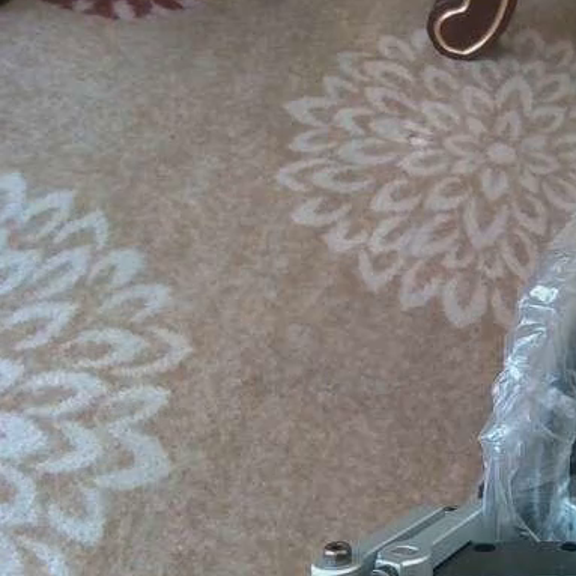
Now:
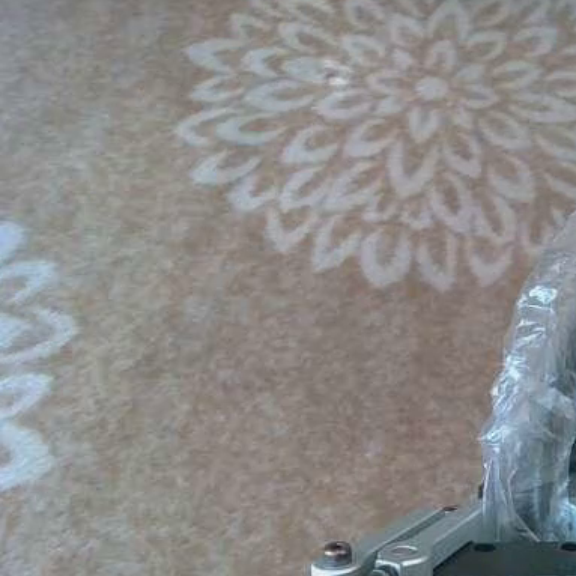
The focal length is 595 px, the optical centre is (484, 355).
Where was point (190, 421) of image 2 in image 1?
[293, 437]
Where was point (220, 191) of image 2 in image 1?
[317, 233]
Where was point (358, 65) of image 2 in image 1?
[436, 128]
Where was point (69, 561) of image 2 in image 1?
[188, 558]
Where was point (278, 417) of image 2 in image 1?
[372, 437]
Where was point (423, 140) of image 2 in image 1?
[494, 199]
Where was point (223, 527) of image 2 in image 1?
[324, 533]
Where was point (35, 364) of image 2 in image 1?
[154, 378]
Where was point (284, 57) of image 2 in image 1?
[372, 117]
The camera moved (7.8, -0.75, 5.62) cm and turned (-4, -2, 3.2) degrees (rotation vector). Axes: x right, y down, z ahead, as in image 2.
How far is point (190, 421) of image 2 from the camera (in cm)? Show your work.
Same point in image 1: (293, 437)
Lens distortion: small
Without the rotation = (293, 437) rotated by (4, 2, -3.2) degrees = (321, 404)
Shift in x = 321 - 190 = 131 px
Pixels from centre = 321 - 484 = -163 px
Depth = (focal length * move right - pixels from centre * move ahead) / shift = (595 * 7.8 - (-163) * 5.62) / 131 = (4641 - (-916.06)) / 131 = 5557.06 / 131 = 42.4 cm
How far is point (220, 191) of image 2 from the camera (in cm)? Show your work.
Same point in image 1: (317, 233)
Lens distortion: small
Without the rotation = (317, 233) rotated by (4, 2, -3.2) degrees = (329, 199)
Shift in x = 329 - 220 = 109 px
Pixels from centre = 329 - 484 = -155 px
Depth = (focal length * move right - pixels from centre * move ahead) / shift = (595 * 7.8 - (-155) * 5.62) / 109 = (4641 - (-871.1)) / 109 = 5512.1 / 109 = 50.6 cm
